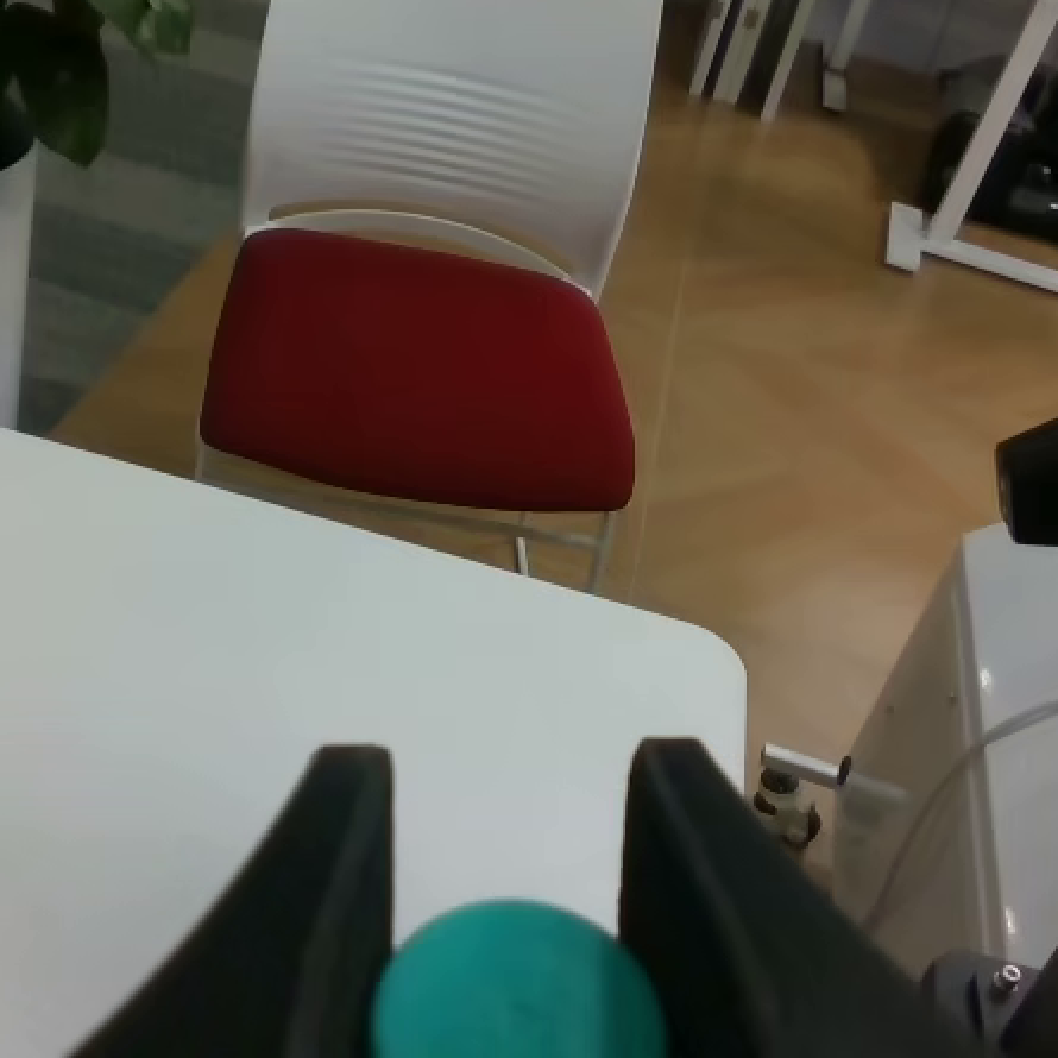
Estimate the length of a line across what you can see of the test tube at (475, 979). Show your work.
True size ~ 1.9 cm
Edge pixels: (383, 979), (645, 979)
Apparent size = 645 - 383 = 262 px
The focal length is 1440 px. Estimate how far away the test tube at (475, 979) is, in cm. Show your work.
Depth = focal length * true size / apparent size = 1440 * 1.9 / 262 = 10.4 cm
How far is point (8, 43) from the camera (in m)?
1.246
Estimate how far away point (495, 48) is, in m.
1.332
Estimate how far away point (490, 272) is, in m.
1.443
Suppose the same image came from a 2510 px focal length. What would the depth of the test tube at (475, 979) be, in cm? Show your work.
Depth = focal length * true size / apparent size = 2510 * 1.9 / 262 = 18.2 cm
